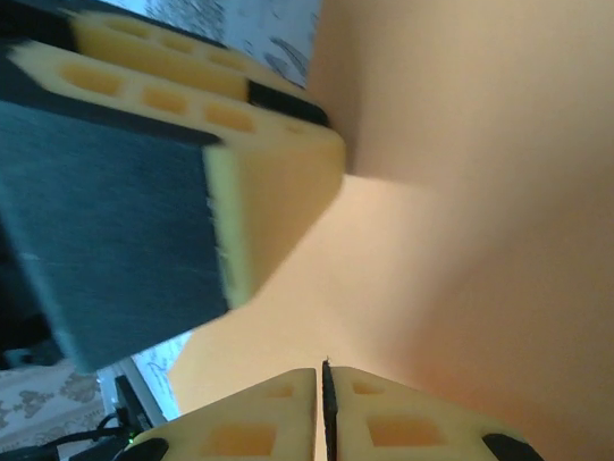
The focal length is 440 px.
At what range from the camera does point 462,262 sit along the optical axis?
8.6 centimetres

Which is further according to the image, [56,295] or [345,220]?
[345,220]

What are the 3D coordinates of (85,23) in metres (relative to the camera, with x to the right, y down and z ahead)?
(-0.047, -0.044, 0.093)

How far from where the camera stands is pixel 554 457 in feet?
0.257

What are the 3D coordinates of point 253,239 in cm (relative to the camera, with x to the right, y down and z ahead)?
(-1.0, 0.1, 8.1)

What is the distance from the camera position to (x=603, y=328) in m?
0.067

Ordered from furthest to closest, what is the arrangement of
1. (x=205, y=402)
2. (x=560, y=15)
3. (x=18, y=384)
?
1. (x=18, y=384)
2. (x=205, y=402)
3. (x=560, y=15)

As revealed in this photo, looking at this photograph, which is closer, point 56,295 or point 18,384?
point 56,295

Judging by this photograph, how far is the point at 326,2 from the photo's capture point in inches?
4.00

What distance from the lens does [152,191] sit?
70 millimetres

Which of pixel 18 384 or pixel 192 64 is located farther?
pixel 18 384

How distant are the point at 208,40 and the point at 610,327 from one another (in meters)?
0.110

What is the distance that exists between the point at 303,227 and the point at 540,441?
0.197 ft

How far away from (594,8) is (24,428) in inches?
32.39

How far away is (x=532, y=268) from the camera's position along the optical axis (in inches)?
2.92

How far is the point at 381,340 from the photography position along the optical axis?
111 mm

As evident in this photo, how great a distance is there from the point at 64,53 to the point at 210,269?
0.046 metres

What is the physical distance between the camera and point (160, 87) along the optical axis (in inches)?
3.18

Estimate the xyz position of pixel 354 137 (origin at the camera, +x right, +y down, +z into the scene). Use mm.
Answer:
(11, -22, 104)

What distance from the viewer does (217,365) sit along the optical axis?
0.220m

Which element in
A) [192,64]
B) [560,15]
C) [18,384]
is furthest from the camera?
[18,384]

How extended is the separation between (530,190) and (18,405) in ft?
2.571

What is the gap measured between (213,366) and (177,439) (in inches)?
6.56
